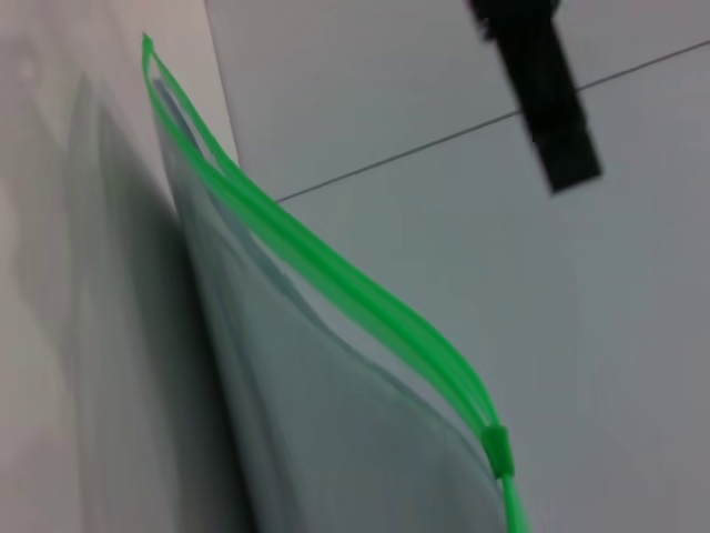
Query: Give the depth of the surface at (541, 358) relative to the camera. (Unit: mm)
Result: 438 millimetres from the camera.
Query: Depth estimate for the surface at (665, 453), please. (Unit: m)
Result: 0.396 metres, roughly.
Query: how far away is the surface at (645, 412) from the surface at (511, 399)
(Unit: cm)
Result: Roughly 7.8 centimetres in a straight line.
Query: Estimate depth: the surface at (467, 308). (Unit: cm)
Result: That's 46.5 centimetres.
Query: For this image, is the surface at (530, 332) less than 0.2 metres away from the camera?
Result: No.
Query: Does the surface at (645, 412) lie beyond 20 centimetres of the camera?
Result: Yes.
